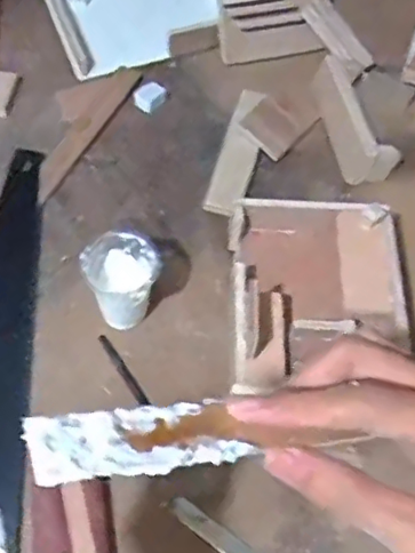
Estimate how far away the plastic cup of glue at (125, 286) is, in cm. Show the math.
Edges: (120, 230), (120, 330)
Real size ≈ 9.7 cm
Apparent size = 330 - 230 = 100 px
Focal length ≈ 660 px
Distance from the camera = focal length * real size / apparent size = 660 * 9.7 / 100 = 64.0 cm
